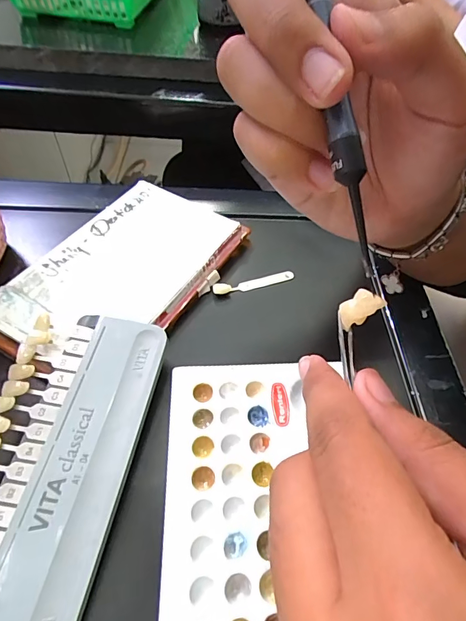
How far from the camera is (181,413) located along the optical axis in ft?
0.65

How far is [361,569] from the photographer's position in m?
0.07

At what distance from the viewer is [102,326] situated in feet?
0.70

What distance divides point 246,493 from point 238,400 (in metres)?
0.04

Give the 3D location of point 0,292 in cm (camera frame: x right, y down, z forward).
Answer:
(-12.8, -1.1, 23.3)

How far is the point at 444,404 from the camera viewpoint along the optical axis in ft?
0.69

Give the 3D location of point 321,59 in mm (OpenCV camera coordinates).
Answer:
(21, -60, 91)

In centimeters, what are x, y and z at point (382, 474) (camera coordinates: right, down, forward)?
(3.0, 3.2, 7.7)

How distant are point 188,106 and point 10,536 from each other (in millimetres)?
293

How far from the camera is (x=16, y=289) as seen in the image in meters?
0.23

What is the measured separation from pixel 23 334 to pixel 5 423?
0.159ft

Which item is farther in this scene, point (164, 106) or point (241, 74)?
point (164, 106)

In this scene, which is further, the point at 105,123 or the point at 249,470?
the point at 105,123

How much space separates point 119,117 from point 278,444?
10.69 inches

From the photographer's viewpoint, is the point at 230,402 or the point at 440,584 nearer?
the point at 440,584

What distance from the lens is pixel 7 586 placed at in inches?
6.19

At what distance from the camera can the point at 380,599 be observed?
61mm

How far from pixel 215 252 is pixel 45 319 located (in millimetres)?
106

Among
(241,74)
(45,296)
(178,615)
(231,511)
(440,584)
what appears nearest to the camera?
(440,584)

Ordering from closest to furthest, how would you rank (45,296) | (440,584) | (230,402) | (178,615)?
(440,584) < (178,615) < (230,402) < (45,296)

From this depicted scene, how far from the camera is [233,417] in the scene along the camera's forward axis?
0.648 feet

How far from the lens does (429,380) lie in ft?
0.72

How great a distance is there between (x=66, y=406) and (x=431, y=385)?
0.623ft
